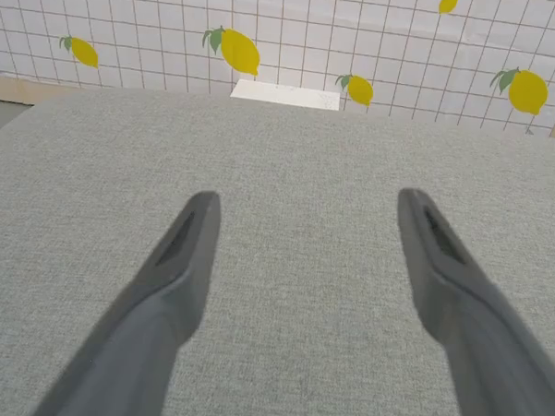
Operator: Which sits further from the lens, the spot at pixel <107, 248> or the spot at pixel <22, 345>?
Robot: The spot at pixel <107, 248>.
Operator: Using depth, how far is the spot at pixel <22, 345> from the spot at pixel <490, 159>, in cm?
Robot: 36.6 centimetres.
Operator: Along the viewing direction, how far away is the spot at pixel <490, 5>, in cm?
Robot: 78.8 centimetres.
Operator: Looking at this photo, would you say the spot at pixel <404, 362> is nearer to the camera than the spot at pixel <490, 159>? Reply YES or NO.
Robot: YES.
